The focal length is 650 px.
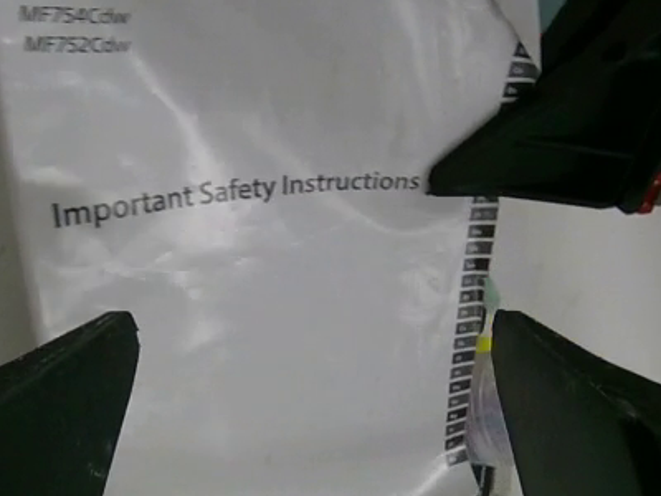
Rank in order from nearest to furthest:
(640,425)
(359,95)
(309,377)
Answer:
(640,425), (359,95), (309,377)

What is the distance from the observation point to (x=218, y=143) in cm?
21.0

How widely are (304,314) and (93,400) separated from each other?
5.02 inches

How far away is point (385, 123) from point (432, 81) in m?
0.022

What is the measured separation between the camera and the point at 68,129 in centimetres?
18.7

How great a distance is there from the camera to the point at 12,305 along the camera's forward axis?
0.217 meters

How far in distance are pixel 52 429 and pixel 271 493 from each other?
0.535ft

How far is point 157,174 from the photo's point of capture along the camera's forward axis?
20.3cm

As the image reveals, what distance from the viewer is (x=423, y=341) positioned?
0.916 ft

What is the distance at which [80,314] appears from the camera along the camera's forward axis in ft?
0.646

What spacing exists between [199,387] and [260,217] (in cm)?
6.4

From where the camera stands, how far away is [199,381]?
0.746 ft

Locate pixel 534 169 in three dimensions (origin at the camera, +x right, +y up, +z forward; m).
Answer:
(0.080, 0.031, 0.253)

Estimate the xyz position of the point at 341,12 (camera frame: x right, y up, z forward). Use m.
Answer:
(0.003, 0.076, 0.210)

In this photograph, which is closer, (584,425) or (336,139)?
(584,425)

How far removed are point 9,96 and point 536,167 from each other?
185mm

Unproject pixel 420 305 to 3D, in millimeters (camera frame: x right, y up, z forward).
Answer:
(38, -24, 273)

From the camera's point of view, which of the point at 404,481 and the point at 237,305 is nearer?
the point at 237,305

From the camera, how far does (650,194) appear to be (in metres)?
0.253

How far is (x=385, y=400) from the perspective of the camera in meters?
0.277

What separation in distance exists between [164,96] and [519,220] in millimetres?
350

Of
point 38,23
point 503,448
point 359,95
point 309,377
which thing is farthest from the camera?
point 503,448
